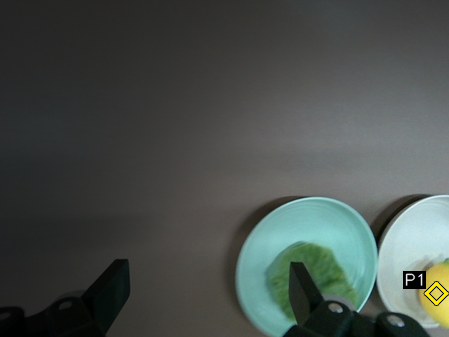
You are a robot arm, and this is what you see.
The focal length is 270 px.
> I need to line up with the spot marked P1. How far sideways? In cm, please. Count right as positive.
29
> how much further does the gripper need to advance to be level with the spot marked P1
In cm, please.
19
